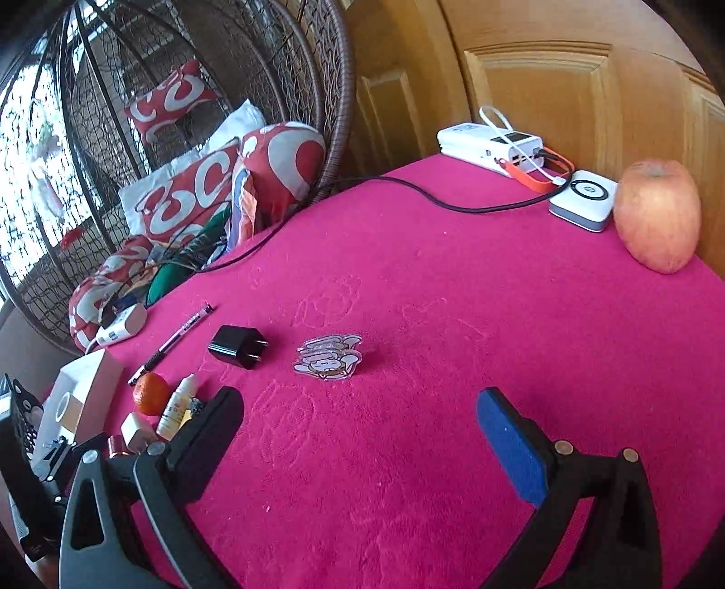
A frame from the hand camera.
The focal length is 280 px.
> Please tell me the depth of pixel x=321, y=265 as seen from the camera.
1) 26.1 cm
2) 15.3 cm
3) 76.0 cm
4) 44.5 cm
1
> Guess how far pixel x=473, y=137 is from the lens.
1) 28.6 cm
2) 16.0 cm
1
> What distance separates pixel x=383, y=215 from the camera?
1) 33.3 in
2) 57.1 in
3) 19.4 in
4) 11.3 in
4
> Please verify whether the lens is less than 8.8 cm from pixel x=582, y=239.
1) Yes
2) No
2
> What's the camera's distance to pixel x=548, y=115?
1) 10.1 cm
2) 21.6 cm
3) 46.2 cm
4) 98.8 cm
2
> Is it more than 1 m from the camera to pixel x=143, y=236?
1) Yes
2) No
2
